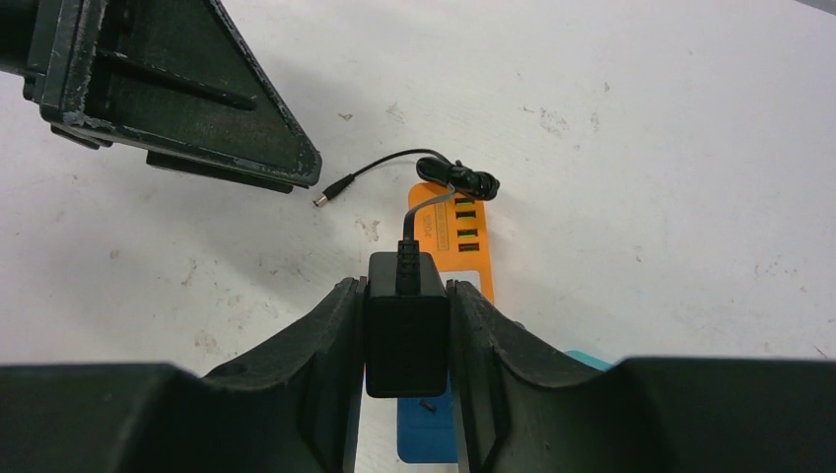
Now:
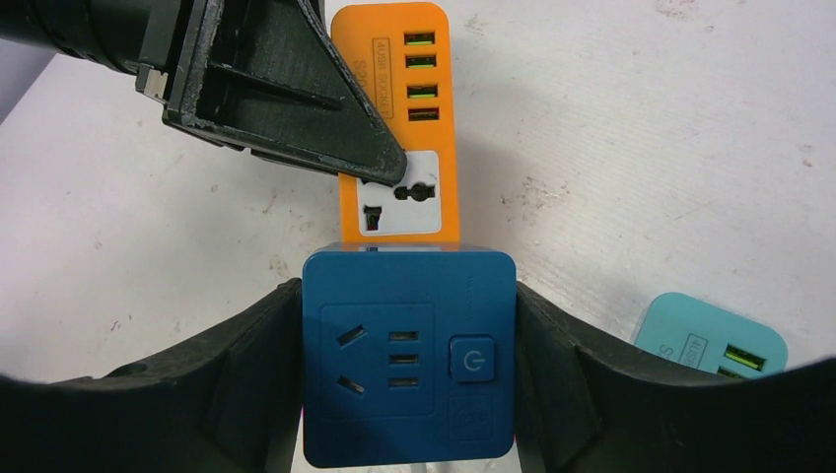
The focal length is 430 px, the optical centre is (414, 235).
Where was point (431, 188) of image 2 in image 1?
moved
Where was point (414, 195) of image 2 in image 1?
moved
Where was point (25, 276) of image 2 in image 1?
out of view
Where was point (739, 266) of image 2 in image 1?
[601, 335]
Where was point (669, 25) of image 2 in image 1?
[550, 139]
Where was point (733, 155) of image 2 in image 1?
[595, 250]
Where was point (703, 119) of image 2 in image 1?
[575, 220]
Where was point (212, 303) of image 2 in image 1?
hidden
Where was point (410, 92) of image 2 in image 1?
moved
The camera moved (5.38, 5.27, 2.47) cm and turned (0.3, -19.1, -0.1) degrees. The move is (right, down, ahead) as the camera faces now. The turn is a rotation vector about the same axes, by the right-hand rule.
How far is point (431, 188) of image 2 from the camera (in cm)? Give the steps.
Match in image 1: it moved, so can't triangulate
Depth ≈ 17.7 cm
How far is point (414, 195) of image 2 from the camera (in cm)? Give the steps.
Match in image 1: it moved, so can't triangulate
Depth ≈ 17.7 cm
